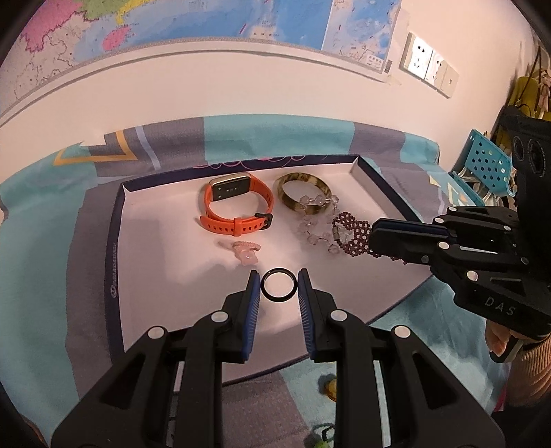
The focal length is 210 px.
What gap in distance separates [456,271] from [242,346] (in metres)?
0.11

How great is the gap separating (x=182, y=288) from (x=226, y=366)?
0.07 metres

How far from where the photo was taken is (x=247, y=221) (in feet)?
0.58

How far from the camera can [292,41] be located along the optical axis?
20.7cm

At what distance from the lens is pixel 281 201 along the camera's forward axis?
0.22m

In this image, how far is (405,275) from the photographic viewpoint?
186mm

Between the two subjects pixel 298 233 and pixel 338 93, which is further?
pixel 338 93

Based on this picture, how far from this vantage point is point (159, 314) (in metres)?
0.12

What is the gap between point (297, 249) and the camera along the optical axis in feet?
0.61

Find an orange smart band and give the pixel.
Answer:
(238, 207)

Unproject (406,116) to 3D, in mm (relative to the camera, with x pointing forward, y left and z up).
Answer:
(371, -292, 238)

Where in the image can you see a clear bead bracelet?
(313, 222)

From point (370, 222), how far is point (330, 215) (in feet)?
0.17

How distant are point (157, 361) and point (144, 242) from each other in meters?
0.14

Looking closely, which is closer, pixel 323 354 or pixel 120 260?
pixel 323 354

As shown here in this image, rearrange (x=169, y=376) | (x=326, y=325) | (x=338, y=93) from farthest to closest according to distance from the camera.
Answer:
(x=338, y=93) → (x=326, y=325) → (x=169, y=376)

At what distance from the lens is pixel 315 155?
24.5cm

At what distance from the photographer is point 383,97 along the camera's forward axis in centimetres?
31.8

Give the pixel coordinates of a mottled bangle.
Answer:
[303,191]

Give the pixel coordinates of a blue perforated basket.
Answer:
[486, 162]

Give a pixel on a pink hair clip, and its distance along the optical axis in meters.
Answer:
(246, 253), 0.165 meters

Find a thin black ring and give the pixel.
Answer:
(278, 285)

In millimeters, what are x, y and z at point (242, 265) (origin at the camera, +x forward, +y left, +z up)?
(166, 28, -35)
